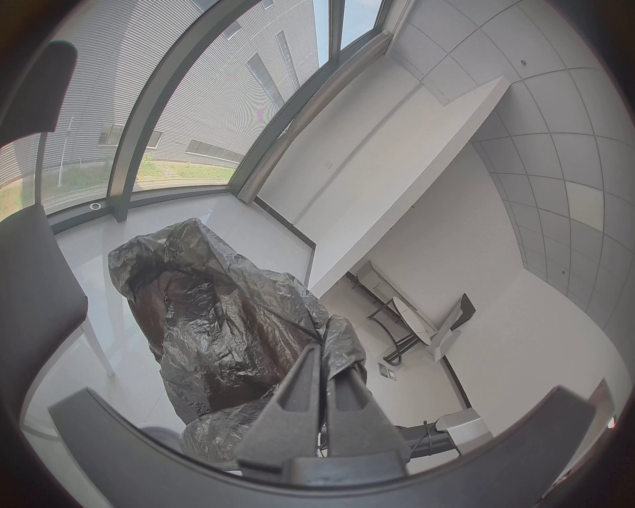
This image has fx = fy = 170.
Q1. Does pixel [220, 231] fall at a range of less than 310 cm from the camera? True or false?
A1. True

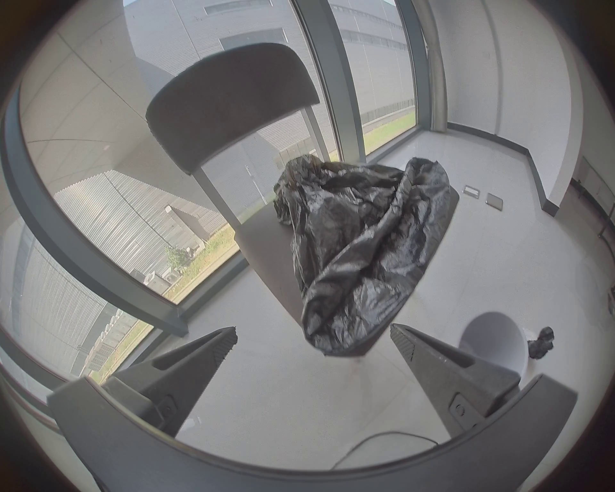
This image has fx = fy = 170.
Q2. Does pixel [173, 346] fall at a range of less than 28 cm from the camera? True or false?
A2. False

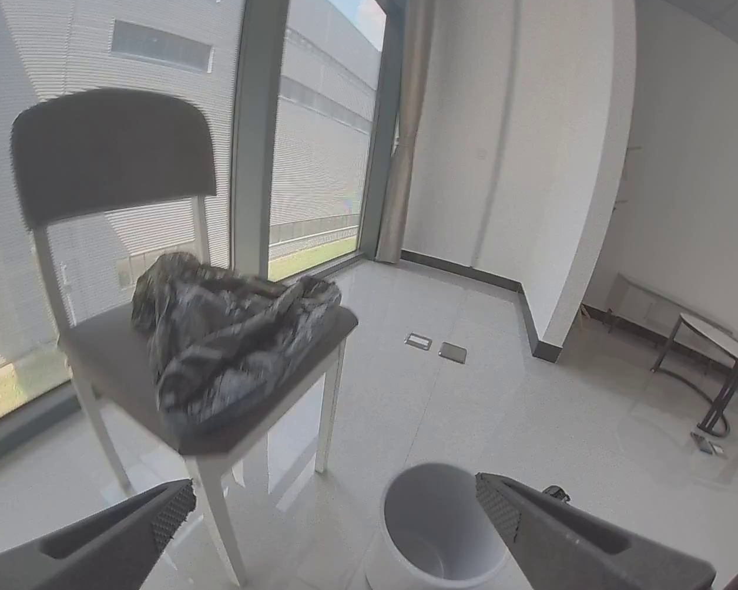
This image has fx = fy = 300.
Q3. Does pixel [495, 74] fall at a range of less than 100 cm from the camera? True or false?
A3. False

